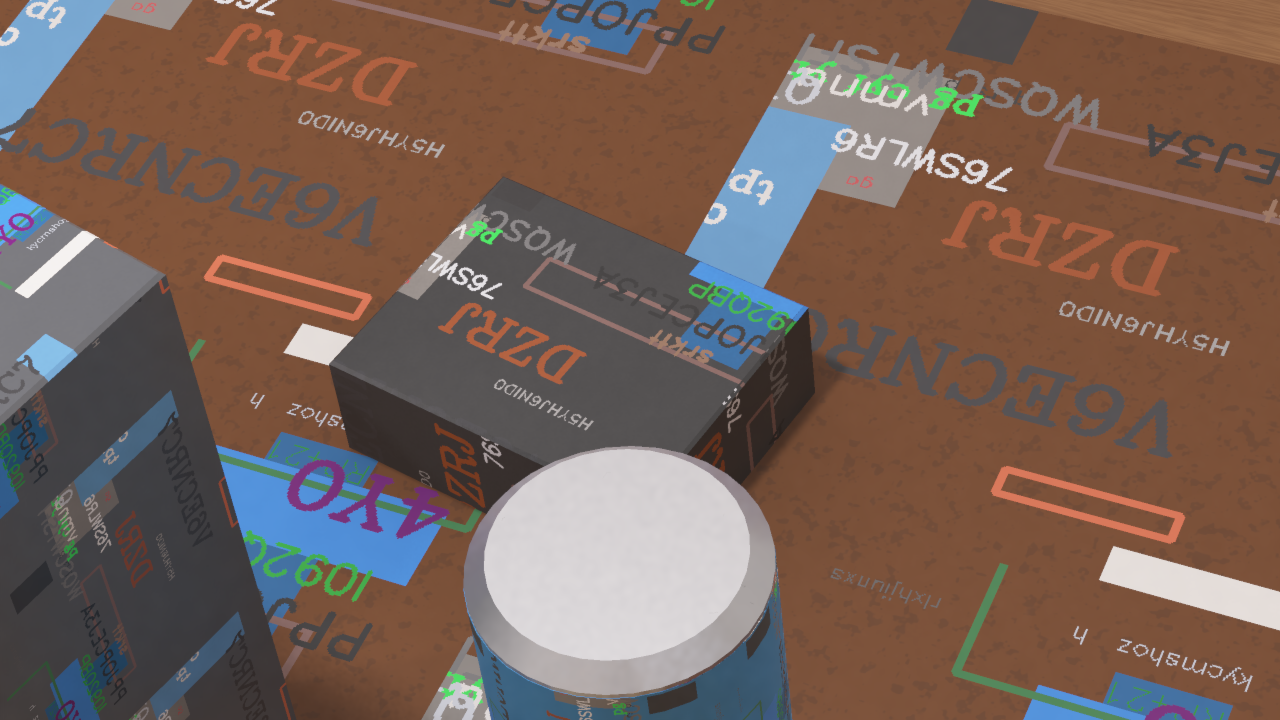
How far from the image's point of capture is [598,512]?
559 millimetres

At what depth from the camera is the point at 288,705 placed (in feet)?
2.102

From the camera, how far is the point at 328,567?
72.9cm

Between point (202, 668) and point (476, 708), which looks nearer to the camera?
point (202, 668)

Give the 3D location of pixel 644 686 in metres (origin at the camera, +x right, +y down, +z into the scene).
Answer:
(0.001, 0.053, 0.539)

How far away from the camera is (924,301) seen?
765 mm

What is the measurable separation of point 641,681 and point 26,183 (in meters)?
0.333

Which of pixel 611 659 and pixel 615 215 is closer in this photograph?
pixel 611 659

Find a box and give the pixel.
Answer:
[567, 353]

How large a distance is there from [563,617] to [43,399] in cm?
9.2

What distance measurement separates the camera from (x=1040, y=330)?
2.479ft

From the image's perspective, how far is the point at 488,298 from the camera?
73.6cm

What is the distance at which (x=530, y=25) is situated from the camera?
0.840 m

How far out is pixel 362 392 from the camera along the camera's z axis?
2.391 ft

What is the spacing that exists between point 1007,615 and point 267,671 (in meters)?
0.167

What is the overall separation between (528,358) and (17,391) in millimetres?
204

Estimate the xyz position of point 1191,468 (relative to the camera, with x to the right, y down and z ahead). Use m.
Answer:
(0.121, 0.024, 0.725)

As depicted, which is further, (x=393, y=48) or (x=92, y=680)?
(x=393, y=48)
